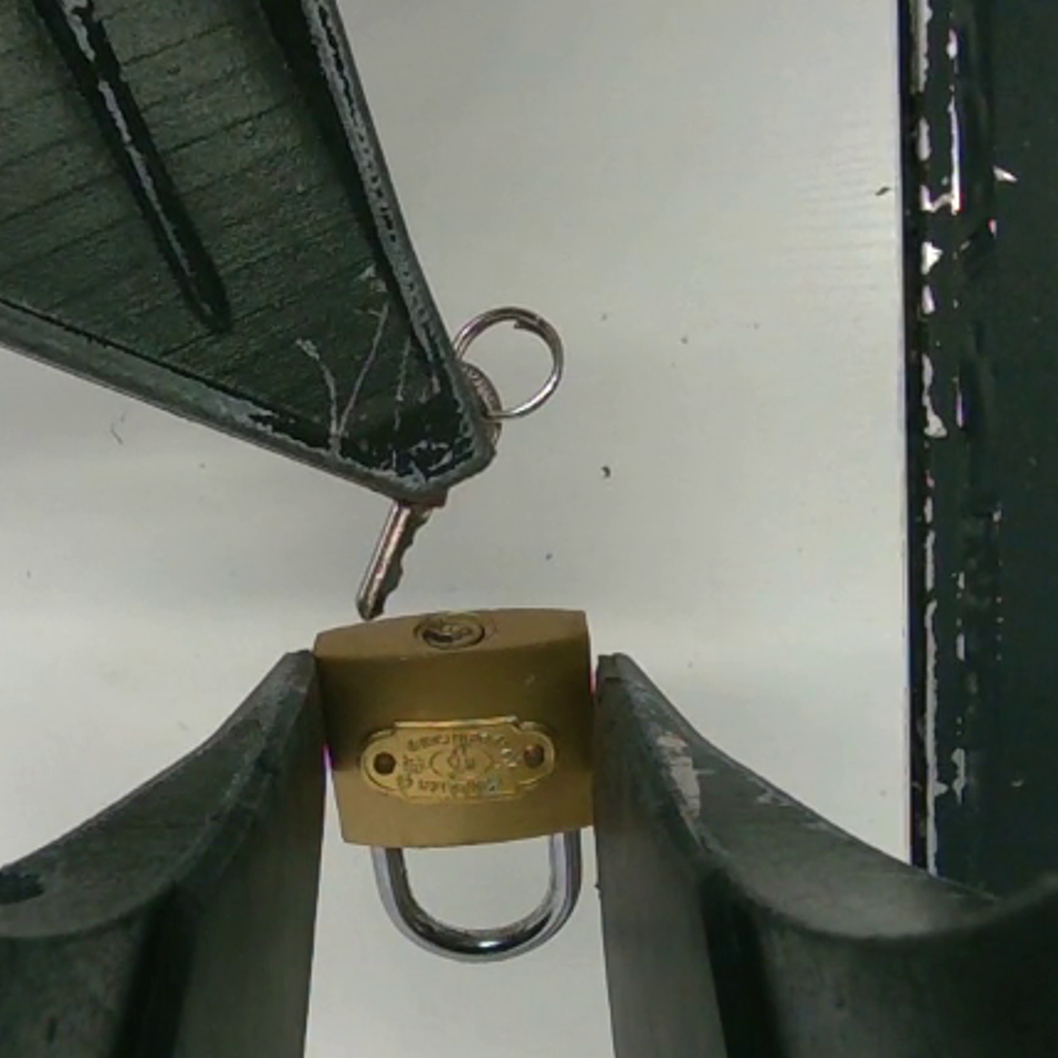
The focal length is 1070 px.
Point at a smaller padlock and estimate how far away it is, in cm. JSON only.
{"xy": [456, 688], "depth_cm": 13.7}
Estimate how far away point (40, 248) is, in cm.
10.8
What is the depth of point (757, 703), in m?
0.34
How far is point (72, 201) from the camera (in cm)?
10.8
